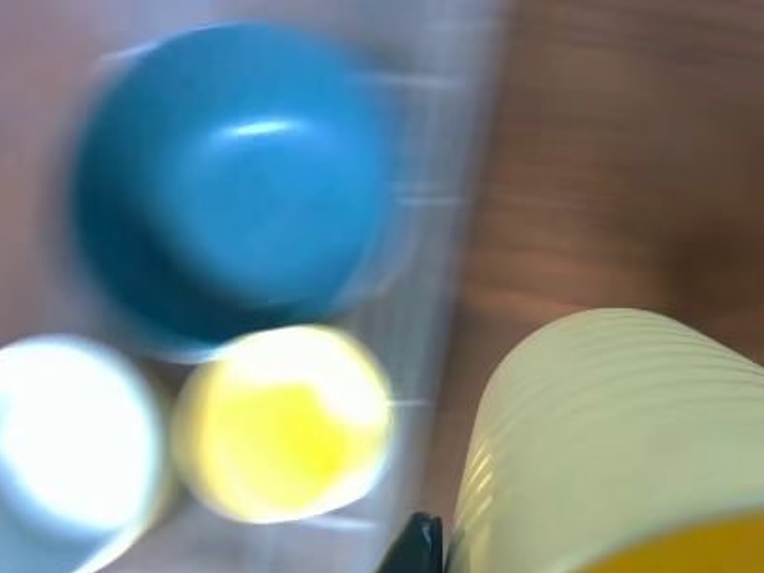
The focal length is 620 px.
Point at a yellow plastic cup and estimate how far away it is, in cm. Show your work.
Location: (284, 407)
Edge pixels: (265, 331), (299, 517)
Span in the image = √((299 - 265)² + (517 - 331)²) = 189 px
Physical span ≈ 7.6 cm
Distance = focal length × physical span / span in the image = 620 × 7.6 / 189 = 24.9 cm
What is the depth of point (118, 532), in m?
0.337
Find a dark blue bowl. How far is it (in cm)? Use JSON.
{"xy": [229, 188], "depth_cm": 36.5}
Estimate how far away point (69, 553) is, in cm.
32.6
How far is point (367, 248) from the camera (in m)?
0.358
